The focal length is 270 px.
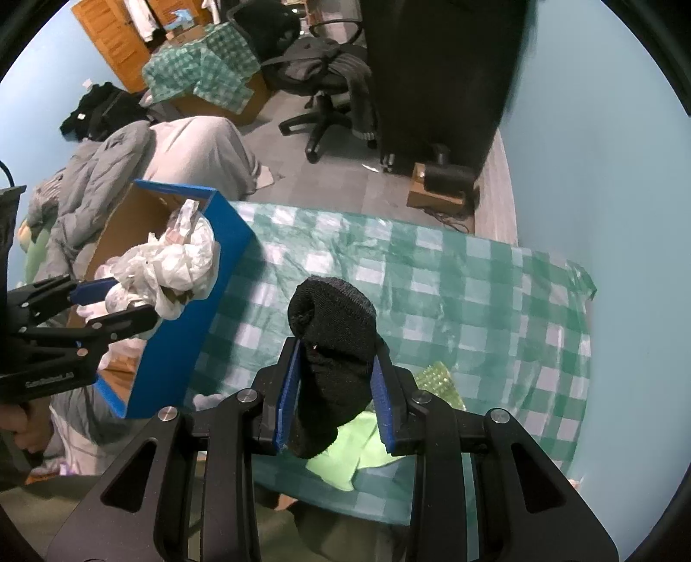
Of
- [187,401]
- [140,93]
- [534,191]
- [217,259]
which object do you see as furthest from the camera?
[140,93]

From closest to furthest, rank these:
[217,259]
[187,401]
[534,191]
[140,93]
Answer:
[217,259] → [187,401] → [534,191] → [140,93]

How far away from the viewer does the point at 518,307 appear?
11.02 inches

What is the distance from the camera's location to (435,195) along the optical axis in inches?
40.44

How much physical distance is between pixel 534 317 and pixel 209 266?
360 mm

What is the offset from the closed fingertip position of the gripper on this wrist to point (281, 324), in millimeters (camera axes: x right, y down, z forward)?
(-67, 18, 198)

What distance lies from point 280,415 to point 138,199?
471mm

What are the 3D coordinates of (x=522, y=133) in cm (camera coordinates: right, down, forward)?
(53.3, -41.4, 52.8)

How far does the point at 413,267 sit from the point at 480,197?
89.1 cm

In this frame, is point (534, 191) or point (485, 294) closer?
point (485, 294)

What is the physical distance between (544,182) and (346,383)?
63.1cm

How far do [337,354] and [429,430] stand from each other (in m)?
0.054

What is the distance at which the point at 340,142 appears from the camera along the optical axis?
4.374ft

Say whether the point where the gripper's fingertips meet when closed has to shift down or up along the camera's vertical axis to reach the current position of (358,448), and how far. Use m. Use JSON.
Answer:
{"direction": "down", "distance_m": 0.149}

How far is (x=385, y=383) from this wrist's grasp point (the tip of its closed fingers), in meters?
0.049

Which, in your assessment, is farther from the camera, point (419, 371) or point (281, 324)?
point (281, 324)

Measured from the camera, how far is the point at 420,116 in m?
0.820

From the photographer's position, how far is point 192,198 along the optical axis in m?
0.318

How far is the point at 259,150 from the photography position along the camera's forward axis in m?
1.427

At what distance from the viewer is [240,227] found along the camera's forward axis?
346mm

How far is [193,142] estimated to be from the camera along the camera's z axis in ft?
3.013

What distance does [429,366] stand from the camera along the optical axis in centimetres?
28.0

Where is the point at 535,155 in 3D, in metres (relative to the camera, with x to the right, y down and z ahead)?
(0.501, -0.309, 0.470)

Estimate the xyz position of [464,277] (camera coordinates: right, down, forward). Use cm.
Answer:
(16.3, -0.3, 30.6)

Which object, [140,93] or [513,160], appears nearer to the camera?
[513,160]

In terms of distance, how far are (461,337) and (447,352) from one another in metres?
0.025

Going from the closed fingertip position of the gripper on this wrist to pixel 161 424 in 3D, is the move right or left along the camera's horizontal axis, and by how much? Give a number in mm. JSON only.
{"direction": "left", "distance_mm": 50}
